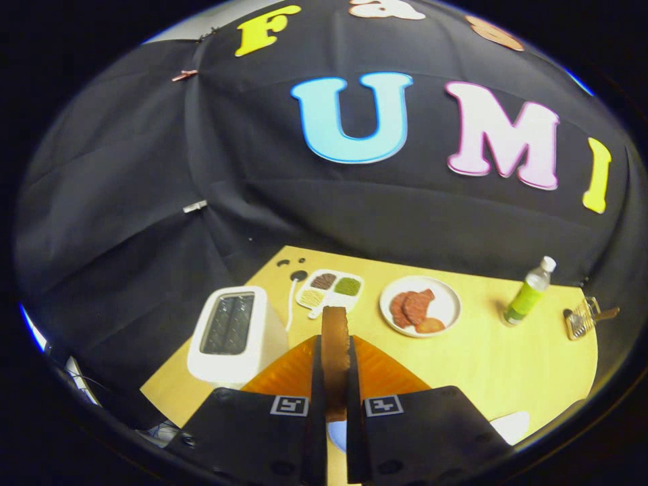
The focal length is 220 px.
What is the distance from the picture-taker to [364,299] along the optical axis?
0.546 metres

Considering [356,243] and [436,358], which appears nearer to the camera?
[436,358]

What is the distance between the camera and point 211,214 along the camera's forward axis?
2.837ft

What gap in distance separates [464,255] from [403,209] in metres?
0.251

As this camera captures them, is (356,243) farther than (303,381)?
Yes

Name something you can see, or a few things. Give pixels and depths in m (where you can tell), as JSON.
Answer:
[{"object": "orange tray", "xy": [285, 371], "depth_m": 0.092}, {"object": "metal clip", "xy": [584, 317]}, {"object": "white plate", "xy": [420, 305], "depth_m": 0.463}, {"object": "white toaster", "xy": [230, 334], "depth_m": 0.292}, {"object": "green bottle", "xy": [527, 293]}, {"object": "yellow table", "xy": [508, 358], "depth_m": 0.288}]

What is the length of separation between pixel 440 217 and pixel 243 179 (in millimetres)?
687

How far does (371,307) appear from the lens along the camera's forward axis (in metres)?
0.518

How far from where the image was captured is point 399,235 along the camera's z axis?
639 millimetres

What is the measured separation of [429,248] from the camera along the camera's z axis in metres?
0.618

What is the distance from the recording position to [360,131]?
0.505m

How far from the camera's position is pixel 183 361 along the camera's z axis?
37.7 cm

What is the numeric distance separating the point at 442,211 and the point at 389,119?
315 millimetres

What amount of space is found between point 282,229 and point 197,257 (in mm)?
401

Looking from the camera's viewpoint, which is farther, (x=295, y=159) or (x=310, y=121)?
(x=295, y=159)

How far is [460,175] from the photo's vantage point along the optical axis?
46.5cm

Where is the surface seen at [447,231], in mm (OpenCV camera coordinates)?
(351, -42, 565)

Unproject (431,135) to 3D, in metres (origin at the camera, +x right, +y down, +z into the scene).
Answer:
(0.259, -0.310, 0.439)
